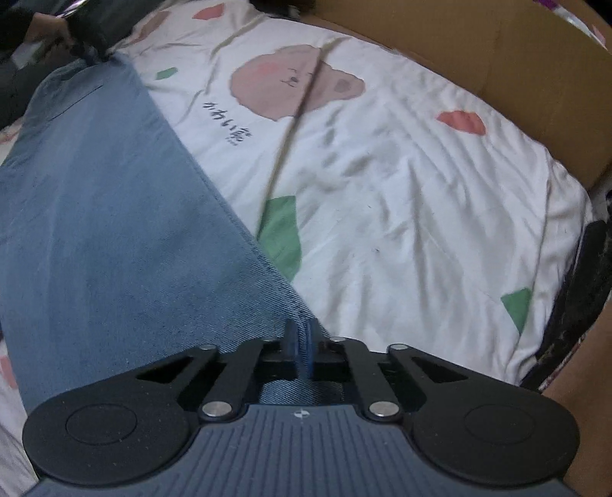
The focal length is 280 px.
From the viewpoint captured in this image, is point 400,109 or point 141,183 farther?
point 400,109

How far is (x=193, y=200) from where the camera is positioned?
0.214 meters

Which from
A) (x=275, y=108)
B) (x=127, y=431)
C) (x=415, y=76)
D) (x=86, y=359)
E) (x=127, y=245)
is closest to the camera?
(x=127, y=431)

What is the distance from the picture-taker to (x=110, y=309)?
6.84 inches

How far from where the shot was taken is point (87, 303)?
0.175m

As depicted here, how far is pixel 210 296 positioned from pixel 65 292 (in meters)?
0.145

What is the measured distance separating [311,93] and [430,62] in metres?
0.264

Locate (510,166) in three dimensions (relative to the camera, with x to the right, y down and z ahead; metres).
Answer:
(0.235, -0.103, 0.243)

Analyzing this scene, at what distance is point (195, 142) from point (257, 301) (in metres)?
0.188

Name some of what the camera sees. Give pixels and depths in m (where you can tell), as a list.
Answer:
- brown cardboard wall (516, 69)
- white bedsheet (402, 199): 0.222 m

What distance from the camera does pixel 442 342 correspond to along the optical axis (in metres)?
0.166

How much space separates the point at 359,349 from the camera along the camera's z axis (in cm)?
9.1

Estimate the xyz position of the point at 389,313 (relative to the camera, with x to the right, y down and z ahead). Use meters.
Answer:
(0.058, 0.037, 0.179)

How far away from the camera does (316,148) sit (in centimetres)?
25.1

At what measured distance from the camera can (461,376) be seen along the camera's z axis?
0.217 feet

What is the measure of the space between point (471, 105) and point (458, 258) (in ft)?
0.846

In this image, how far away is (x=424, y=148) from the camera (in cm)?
25.2

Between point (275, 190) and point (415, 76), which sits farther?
point (415, 76)
